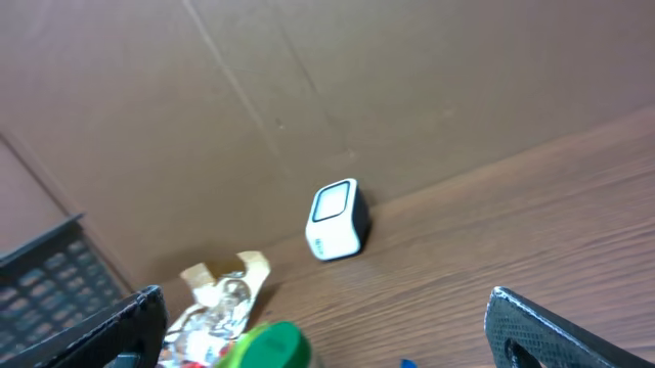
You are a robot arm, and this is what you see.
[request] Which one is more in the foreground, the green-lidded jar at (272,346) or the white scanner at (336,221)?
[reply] green-lidded jar
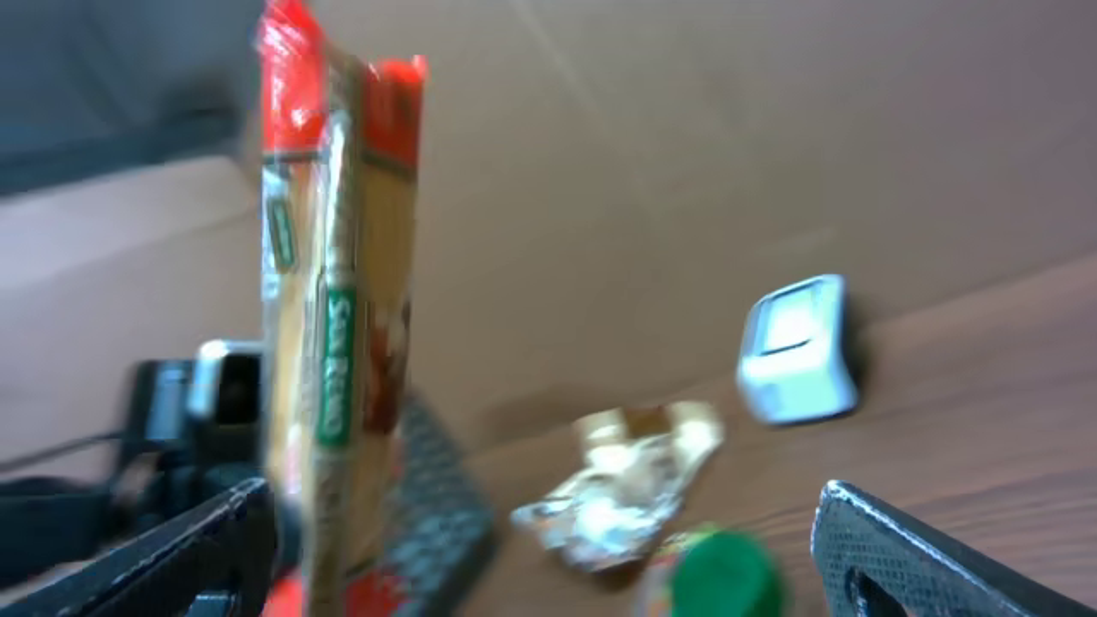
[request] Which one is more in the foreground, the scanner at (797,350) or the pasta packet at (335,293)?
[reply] pasta packet
